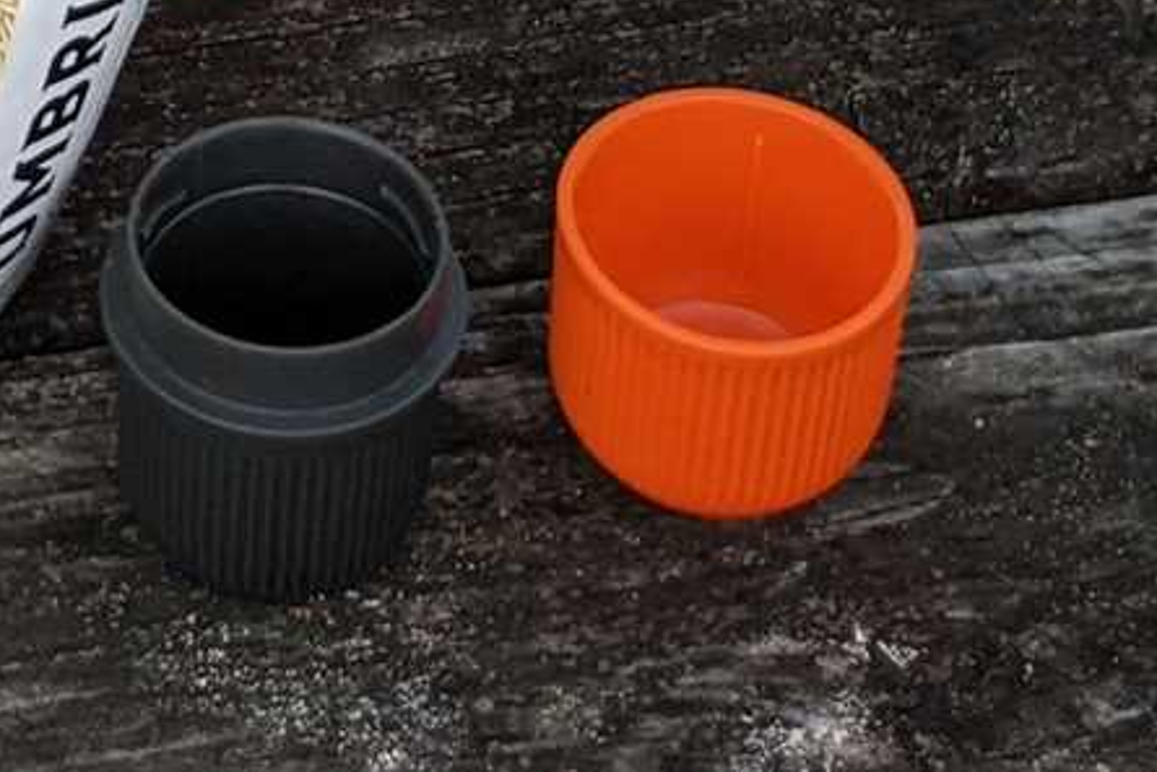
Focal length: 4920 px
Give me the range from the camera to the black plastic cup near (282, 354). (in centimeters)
About 84.2 centimeters from the camera.
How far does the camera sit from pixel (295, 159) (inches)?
Maybe 34.5 inches.
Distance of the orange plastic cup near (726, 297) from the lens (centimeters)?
92.8 centimeters.
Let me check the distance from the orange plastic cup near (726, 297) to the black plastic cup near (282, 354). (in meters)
About 0.115 meters.
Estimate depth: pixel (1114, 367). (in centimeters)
Maybe 91.9 centimeters.
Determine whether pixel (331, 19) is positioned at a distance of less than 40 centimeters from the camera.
No
